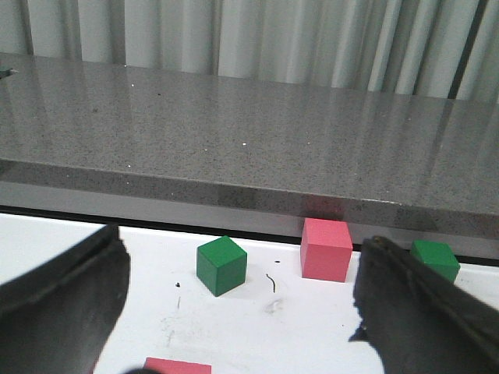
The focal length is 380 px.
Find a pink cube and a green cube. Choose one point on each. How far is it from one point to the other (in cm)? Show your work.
Pink cube: pixel (326, 247), depth ~ 50.4 cm
Green cube: pixel (222, 260), depth ~ 47.9 cm
Offset in the image plane ~ 13.5 cm
Depth offset = 50.4 - 47.9 = 2.5 cm
Straight-line distance = sqrt(offset in the image plane**2 + depth offset**2) = sqrt(13.5**2 + 2.5**2) = 13.7 cm
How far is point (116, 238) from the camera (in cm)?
9.8
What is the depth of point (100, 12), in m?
1.078
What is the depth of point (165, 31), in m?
1.095
